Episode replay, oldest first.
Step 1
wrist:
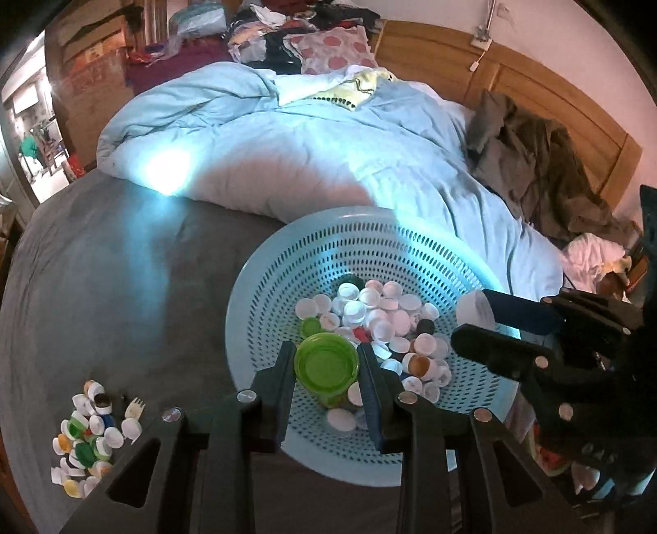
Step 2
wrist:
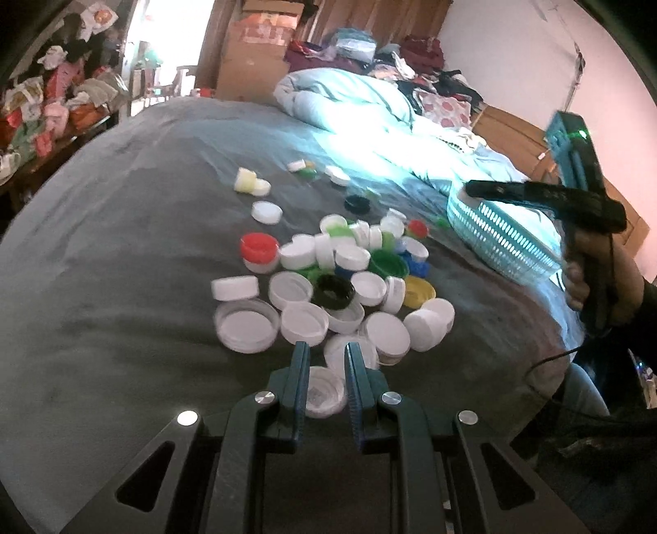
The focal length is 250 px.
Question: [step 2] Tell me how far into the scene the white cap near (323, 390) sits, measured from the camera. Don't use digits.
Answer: Fourteen centimetres.

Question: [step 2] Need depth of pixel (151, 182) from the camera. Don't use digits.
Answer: Twenty-seven centimetres.

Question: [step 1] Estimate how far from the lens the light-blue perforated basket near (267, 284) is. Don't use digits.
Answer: Thirty-one centimetres.

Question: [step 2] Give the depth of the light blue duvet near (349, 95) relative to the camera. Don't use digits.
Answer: Eighty-three centimetres.

